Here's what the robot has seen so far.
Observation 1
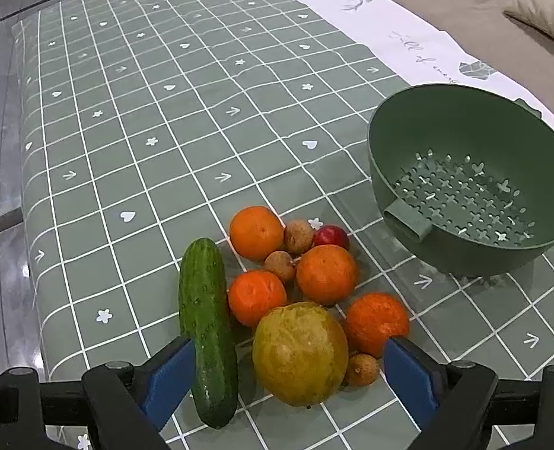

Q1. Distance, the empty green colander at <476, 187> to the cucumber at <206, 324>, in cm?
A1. 29.4 cm

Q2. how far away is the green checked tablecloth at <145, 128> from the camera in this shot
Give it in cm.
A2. 48.5 cm

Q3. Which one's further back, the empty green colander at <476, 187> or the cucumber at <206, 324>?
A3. The empty green colander

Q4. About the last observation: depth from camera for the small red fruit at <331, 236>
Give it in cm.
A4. 35.3 cm

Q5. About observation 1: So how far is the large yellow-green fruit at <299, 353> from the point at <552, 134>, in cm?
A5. 30.2 cm

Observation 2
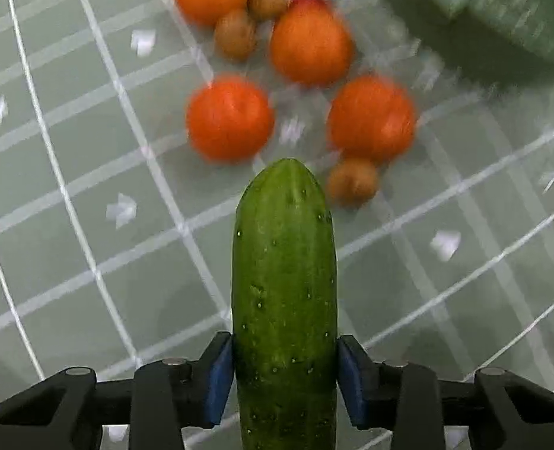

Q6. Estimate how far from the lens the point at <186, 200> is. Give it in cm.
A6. 22.3 cm

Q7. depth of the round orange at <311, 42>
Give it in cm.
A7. 21.5 cm

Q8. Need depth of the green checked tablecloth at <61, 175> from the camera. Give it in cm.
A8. 21.7 cm

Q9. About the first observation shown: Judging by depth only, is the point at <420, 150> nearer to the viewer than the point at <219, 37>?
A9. Yes

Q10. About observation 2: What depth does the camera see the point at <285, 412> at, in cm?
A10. 12.8 cm

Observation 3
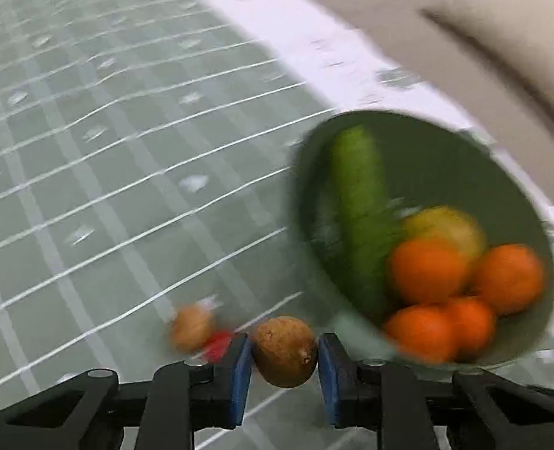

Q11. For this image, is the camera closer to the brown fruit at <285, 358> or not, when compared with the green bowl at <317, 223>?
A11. Yes

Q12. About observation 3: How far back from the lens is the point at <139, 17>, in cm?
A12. 48.1 cm

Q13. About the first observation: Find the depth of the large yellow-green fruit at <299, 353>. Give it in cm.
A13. 26.0 cm

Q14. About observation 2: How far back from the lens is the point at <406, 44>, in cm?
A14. 26.6 cm

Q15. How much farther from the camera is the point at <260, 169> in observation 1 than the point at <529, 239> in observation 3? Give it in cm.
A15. 15.0 cm

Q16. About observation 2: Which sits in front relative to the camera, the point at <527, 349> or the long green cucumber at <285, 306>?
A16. The long green cucumber at <285, 306>

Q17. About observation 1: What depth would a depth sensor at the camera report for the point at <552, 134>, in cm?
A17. 34.6 cm

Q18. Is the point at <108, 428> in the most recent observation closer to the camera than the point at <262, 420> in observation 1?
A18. Yes

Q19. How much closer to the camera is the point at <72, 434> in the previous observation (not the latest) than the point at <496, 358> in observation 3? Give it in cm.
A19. 14.9 cm

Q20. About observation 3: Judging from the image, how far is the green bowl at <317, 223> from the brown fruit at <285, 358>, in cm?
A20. 19.0 cm

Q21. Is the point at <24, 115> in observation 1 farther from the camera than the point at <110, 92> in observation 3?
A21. Yes

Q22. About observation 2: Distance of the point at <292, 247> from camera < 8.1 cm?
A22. No

